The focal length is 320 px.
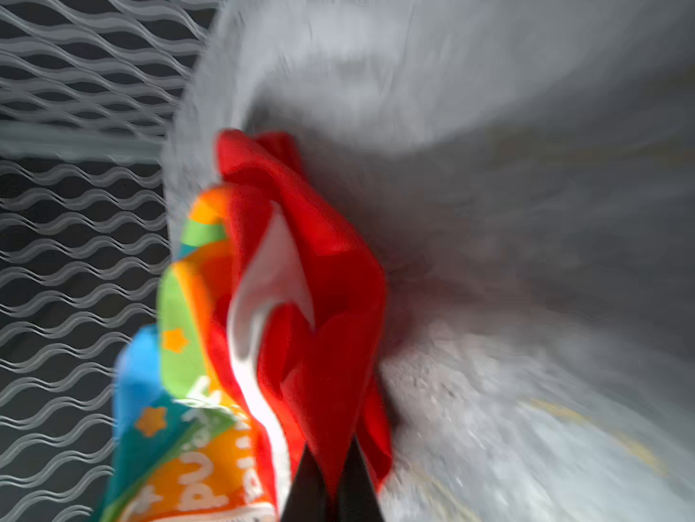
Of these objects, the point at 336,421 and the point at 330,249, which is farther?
the point at 330,249

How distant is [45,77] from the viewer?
0.403 metres

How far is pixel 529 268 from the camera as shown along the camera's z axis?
0.108 meters

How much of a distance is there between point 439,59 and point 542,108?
4.5cm

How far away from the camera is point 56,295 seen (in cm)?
51.5

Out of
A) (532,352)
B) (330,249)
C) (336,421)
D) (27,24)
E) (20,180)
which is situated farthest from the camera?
(20,180)

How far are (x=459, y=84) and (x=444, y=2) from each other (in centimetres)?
3.1

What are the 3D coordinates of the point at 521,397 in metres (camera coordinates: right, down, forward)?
(0.059, 0.044, 0.114)

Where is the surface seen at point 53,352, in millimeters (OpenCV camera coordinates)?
(-489, 141, 507)

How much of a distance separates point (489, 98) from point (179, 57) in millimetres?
446

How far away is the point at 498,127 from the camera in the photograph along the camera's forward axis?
4.36 inches

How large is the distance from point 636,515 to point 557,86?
0.114 metres

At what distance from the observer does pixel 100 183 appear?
56.8cm

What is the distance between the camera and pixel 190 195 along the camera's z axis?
0.430 meters

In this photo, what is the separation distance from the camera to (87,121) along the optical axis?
51.1cm

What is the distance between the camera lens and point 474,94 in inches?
4.56

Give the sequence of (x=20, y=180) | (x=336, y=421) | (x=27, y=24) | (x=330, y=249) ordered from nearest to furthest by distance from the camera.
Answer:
(x=336, y=421) < (x=330, y=249) < (x=27, y=24) < (x=20, y=180)

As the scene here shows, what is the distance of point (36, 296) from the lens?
500mm

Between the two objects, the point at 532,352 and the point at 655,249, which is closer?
the point at 655,249

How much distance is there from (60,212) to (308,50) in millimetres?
587

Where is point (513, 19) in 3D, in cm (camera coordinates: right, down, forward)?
(5.3, -7.2, 10.4)

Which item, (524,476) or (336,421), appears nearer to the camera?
(336,421)

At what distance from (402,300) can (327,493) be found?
0.094 meters
